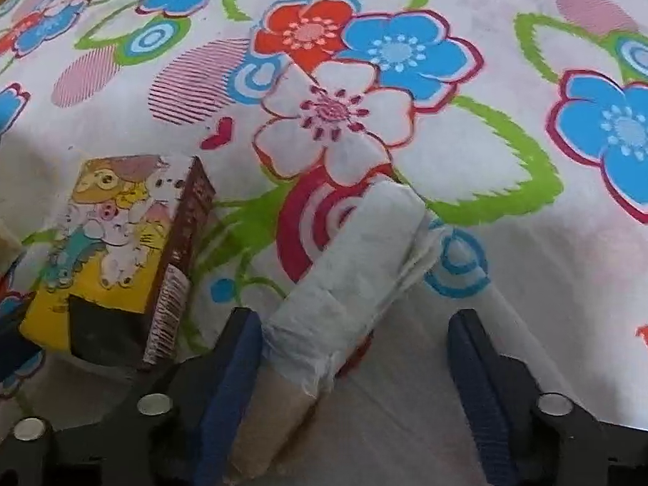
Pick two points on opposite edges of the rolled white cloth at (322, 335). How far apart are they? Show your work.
Actual span ≈ 2.4 cm
Endpoints: (282, 303), (349, 358)
Apparent span = sqrt((349 - 282)^2 + (358 - 303)^2) = 87 px
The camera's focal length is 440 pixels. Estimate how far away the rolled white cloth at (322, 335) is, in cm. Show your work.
Depth = focal length * actual span / apparent span = 440 * 2.4 / 87 = 12.1 cm
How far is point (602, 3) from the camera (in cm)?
21.9
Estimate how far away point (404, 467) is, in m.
0.104
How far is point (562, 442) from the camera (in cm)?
6.2
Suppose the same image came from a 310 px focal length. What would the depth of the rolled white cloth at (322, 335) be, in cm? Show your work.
Depth = focal length * actual span / apparent span = 310 * 2.4 / 87 = 8.6 cm
